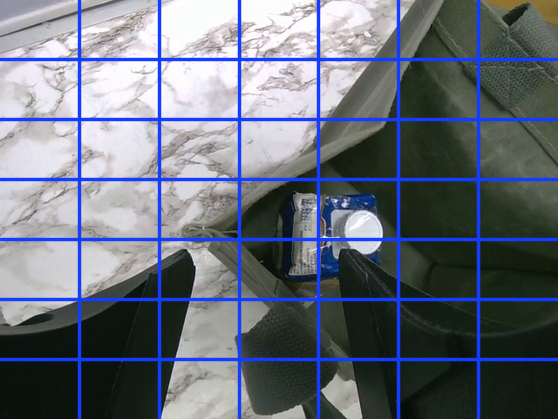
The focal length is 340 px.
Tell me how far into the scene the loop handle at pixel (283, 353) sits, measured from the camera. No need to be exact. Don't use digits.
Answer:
one hundred thirty-two millimetres
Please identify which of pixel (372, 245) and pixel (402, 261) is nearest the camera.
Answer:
pixel (372, 245)
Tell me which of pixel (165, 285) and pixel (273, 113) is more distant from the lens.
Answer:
pixel (273, 113)
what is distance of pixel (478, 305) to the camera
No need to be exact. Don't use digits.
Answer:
three hundred twenty-eight millimetres
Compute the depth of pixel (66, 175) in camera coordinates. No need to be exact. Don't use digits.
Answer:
four hundred twenty-seven millimetres
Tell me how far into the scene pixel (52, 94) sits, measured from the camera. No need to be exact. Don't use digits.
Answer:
four hundred thirty-seven millimetres
